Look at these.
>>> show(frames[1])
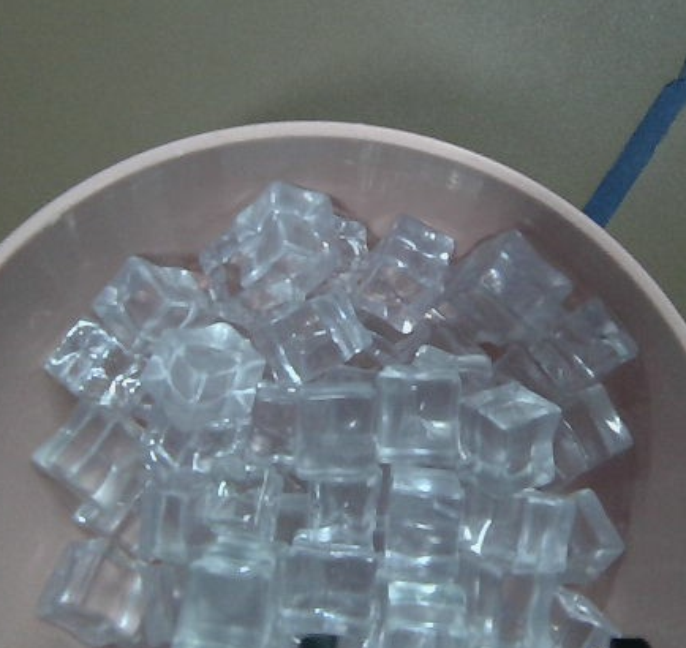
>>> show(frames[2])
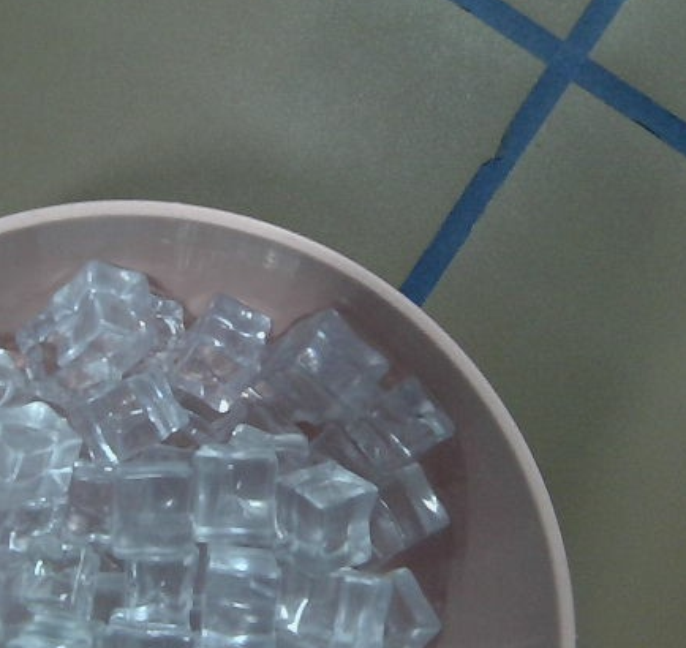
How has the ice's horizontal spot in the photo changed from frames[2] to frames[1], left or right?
right
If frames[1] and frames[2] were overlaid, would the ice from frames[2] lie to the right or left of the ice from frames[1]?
left
